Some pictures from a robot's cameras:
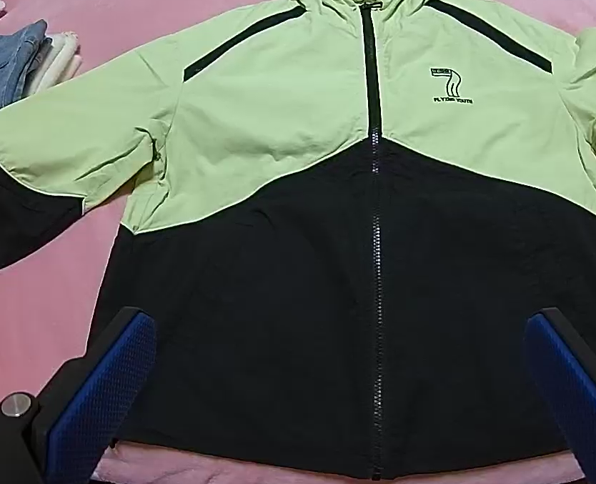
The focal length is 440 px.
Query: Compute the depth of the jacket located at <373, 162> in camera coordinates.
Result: Somewhere near 45.8 centimetres.
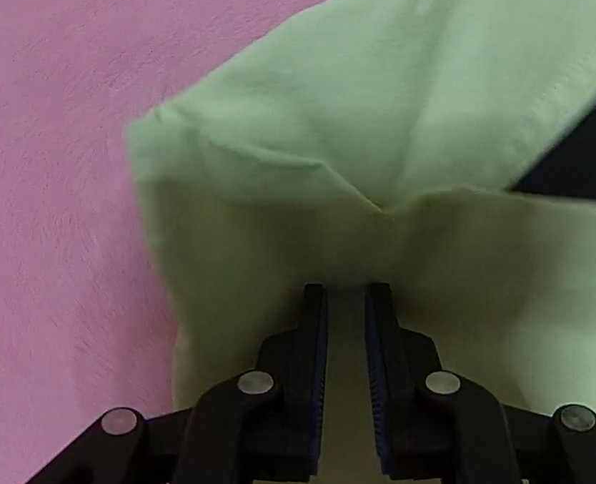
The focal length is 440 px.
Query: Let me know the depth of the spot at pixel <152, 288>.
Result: I'd estimate 10.7 centimetres.
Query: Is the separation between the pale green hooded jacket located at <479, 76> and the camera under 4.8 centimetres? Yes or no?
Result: no
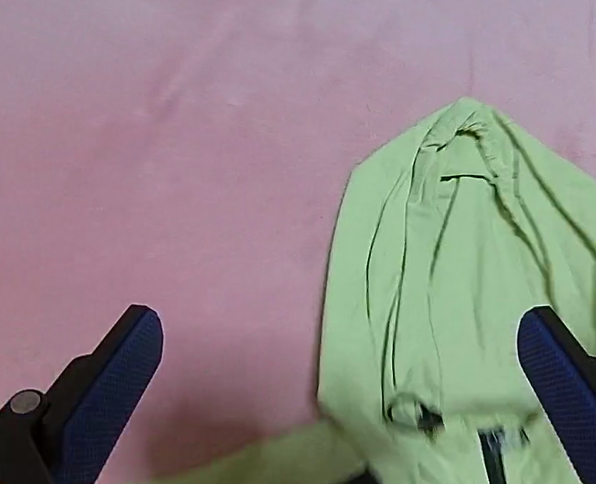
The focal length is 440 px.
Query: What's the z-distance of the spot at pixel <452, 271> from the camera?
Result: About 27.8 centimetres.
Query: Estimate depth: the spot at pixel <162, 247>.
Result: It's about 30.3 centimetres away.
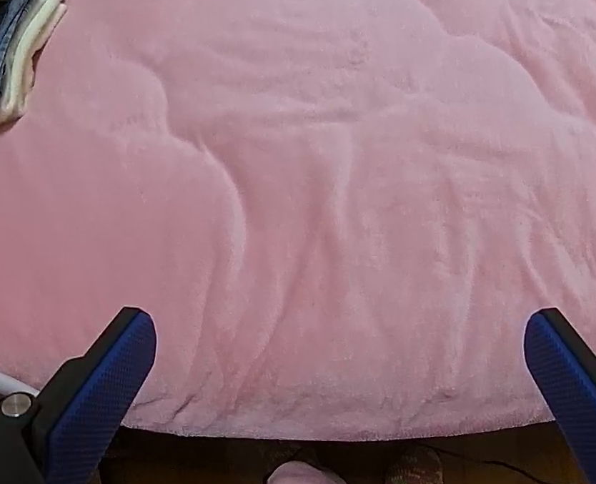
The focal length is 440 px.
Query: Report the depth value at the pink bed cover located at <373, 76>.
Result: Roughly 48.8 centimetres.
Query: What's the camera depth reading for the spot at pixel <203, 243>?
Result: About 45.5 centimetres.
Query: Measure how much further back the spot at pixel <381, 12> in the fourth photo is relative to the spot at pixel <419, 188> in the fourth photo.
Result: That's about 8.3 centimetres.
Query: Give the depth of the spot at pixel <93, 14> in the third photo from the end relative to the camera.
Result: About 10.8 centimetres from the camera.
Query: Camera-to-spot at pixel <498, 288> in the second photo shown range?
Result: It's roughly 9.7 centimetres from the lens.
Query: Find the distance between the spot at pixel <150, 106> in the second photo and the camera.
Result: 10.1 centimetres.
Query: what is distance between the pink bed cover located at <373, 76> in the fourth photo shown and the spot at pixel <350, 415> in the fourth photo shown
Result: About 37.3 centimetres.
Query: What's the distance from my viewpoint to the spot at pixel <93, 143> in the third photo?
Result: It's roughly 33.5 centimetres from the lens.
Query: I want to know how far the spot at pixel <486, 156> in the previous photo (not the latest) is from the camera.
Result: 30.5 centimetres, roughly.
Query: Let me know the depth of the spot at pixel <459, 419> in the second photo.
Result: The depth is 6.6 centimetres.
